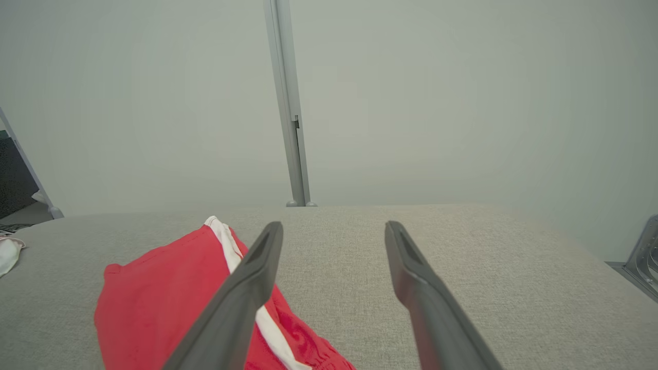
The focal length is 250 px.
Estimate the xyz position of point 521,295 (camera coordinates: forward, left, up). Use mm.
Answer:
(256, -199, -93)

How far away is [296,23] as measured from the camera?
1.969 ft

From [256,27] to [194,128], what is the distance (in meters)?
0.337

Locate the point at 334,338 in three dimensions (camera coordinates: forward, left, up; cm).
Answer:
(22.2, -0.5, -11.8)

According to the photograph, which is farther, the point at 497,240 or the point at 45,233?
the point at 45,233

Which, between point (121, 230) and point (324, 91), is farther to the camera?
point (324, 91)

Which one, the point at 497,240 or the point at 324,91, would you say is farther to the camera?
the point at 324,91

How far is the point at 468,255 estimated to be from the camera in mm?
317

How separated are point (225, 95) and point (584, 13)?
0.866 meters

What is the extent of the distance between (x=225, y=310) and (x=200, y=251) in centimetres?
28.3

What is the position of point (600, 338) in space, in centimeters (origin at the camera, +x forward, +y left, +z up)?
(20.7, -23.7, -11.7)

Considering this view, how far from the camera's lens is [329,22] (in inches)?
23.18

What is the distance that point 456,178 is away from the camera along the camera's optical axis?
0.702 meters

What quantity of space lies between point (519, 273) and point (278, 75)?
0.671 metres

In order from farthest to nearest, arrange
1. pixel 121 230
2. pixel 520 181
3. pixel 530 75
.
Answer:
1. pixel 520 181
2. pixel 530 75
3. pixel 121 230

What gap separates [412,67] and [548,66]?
0.302m

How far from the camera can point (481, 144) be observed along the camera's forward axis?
2.141ft

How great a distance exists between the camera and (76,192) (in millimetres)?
923

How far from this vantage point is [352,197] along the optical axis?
2.553ft

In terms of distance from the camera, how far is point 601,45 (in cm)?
51.5

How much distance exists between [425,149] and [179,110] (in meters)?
0.717

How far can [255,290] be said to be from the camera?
78 millimetres

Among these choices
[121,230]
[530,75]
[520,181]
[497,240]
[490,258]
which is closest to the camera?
[490,258]
